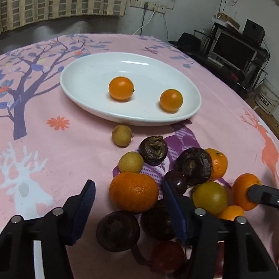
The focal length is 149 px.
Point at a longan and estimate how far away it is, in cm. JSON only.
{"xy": [121, 138], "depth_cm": 17.0}
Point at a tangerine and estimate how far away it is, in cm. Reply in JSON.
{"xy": [133, 191], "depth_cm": 11.4}
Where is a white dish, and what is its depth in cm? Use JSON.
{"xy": [86, 67], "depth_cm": 27.1}
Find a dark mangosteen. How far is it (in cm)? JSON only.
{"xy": [117, 229], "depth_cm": 10.4}
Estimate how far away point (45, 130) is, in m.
0.17
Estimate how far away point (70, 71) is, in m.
0.23
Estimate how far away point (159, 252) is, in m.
0.10
